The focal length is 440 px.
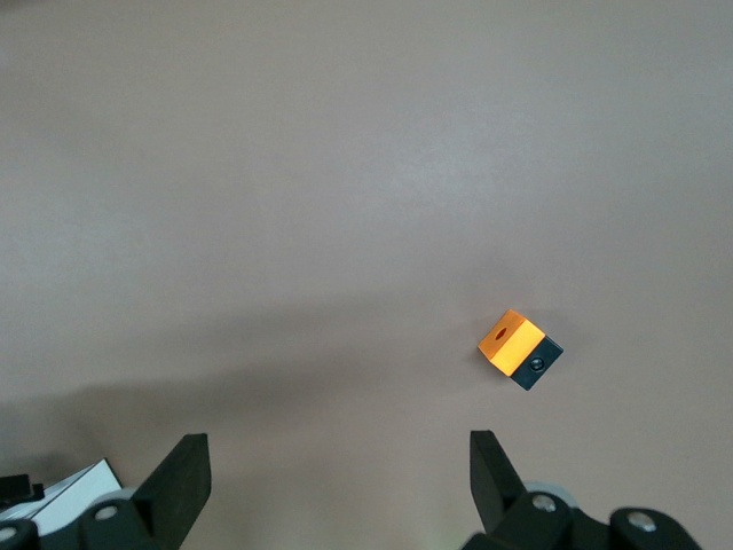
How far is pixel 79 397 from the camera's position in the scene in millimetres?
663

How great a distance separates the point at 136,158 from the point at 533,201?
1.826 feet

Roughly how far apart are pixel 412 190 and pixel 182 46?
0.369m

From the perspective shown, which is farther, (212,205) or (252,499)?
(252,499)

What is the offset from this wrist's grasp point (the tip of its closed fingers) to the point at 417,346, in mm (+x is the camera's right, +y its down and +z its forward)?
(80, 41, 478)

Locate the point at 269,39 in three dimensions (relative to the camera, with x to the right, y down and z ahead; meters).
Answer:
(-0.134, -0.320, 0.593)

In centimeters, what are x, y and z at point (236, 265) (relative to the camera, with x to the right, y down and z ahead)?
(-19.0, -1.6, 63.4)

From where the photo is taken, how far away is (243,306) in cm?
64.1

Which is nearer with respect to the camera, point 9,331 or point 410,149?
point 410,149

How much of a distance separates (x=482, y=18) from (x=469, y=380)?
498 millimetres

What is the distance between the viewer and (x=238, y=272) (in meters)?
0.635

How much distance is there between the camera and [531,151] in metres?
0.603

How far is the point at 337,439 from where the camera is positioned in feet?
2.175

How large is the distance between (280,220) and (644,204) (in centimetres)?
50.6

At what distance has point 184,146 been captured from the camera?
2.016 ft

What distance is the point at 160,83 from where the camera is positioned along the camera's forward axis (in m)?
0.604

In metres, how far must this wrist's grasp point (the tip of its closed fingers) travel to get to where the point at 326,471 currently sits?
0.561

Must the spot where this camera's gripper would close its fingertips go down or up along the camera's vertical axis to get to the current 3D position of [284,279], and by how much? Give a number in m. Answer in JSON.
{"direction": "up", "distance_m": 0.057}

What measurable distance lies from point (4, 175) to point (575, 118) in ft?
2.634

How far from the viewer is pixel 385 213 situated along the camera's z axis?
0.619 meters

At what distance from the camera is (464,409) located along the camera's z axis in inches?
25.68

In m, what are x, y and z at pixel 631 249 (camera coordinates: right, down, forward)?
(0.367, -0.039, 0.616)

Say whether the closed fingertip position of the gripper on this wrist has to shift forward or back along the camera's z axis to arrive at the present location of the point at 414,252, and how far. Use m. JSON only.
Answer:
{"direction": "forward", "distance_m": 0.461}

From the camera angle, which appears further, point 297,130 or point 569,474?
point 569,474

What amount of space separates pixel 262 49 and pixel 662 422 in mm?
778
